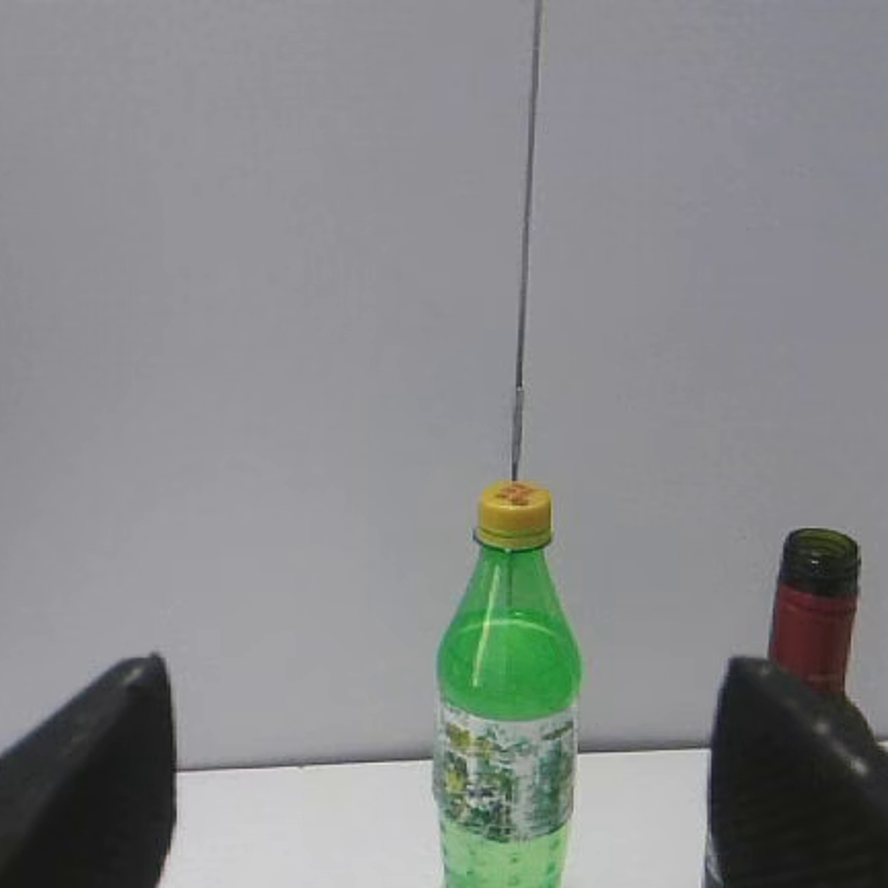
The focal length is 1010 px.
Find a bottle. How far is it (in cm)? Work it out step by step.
Pixel: (510, 662)
Edges: (437, 731), (577, 737)
Apparent span = √((577 − 437)² + (737 − 731)²) = 140 px
True span ≈ 6.0 cm
Distance from the camera = focal length × true span ÷ apparent span = 1010 × 6.0 ÷ 140 = 43.3 cm
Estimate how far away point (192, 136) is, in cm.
50.3
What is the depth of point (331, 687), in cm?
61.5
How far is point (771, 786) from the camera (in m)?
0.101
